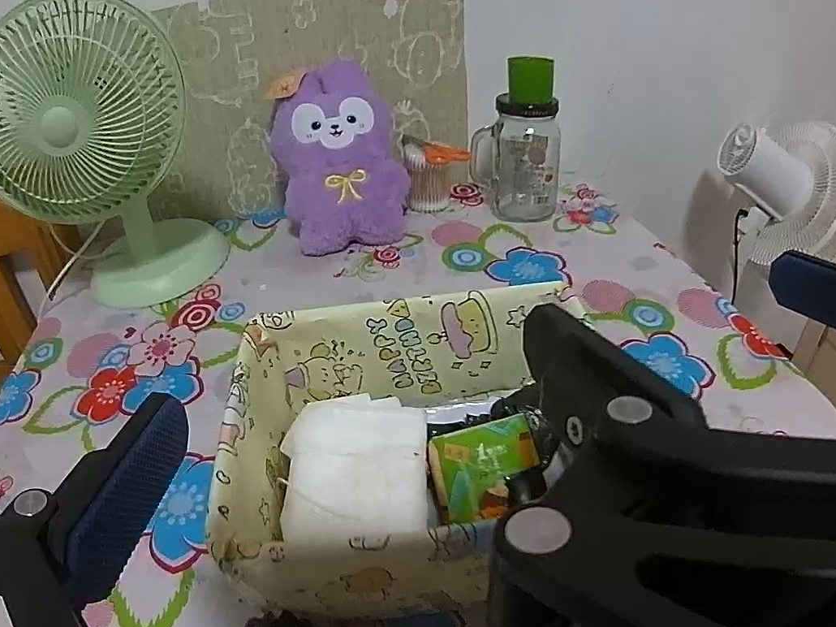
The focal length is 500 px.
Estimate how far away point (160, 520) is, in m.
0.26
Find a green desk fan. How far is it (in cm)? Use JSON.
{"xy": [72, 88], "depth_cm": 32.0}
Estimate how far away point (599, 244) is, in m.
0.51
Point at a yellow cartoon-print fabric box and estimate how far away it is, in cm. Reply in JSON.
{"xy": [424, 348], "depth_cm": 29.8}
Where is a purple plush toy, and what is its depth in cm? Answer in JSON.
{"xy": [347, 188], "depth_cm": 51.2}
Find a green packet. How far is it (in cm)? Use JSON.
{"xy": [469, 462], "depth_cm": 23.4}
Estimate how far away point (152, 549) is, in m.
0.24
